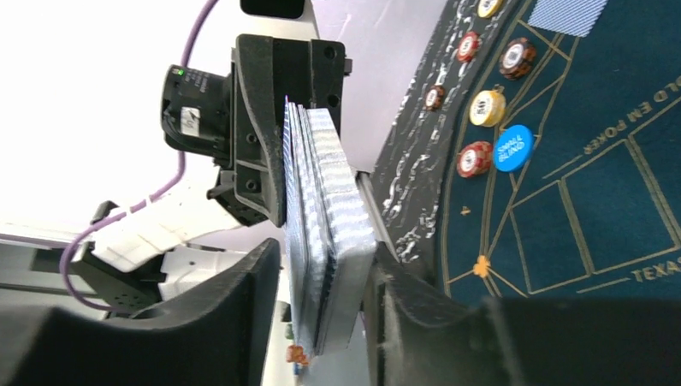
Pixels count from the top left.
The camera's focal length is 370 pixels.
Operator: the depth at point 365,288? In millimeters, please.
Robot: 125 millimeters
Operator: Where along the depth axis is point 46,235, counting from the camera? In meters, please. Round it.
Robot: 0.78 meters
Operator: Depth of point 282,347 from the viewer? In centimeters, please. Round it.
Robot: 100 centimeters
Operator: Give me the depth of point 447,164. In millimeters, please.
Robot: 508 millimeters
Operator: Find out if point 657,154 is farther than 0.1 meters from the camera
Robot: yep
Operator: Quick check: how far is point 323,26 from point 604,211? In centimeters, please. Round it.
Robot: 51 centimeters
